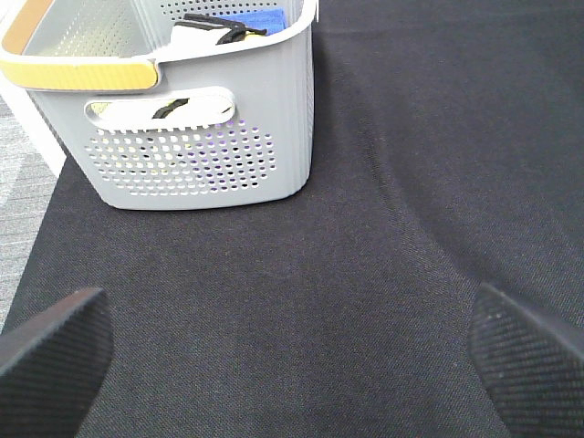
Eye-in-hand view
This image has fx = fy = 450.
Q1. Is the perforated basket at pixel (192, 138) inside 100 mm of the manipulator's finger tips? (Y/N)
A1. N

